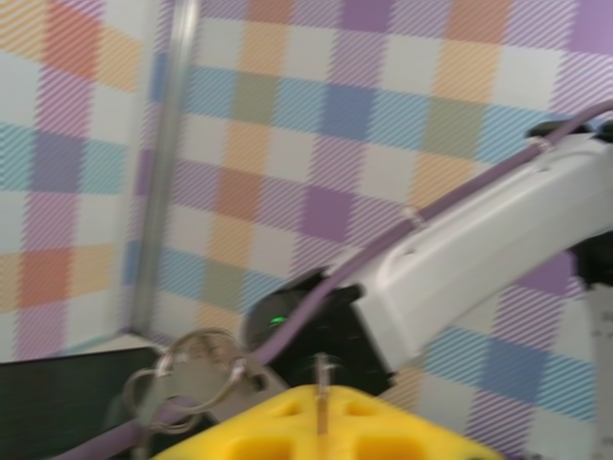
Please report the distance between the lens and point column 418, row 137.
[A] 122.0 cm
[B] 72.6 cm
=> [B]
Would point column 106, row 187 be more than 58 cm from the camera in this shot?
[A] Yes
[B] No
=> [A]
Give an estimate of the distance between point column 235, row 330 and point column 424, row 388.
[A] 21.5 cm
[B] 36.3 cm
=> [B]
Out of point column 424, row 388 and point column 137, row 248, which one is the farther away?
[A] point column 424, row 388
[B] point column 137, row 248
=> [B]
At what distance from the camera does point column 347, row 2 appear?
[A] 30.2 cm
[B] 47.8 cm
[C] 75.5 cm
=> [C]
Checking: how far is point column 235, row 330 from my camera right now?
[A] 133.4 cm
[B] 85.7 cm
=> [B]
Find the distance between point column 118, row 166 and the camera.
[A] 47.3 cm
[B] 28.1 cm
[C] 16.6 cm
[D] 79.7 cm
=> [D]
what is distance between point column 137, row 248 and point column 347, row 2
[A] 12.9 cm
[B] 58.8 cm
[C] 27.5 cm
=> [B]
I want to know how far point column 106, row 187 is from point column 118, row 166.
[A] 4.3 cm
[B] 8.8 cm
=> [A]
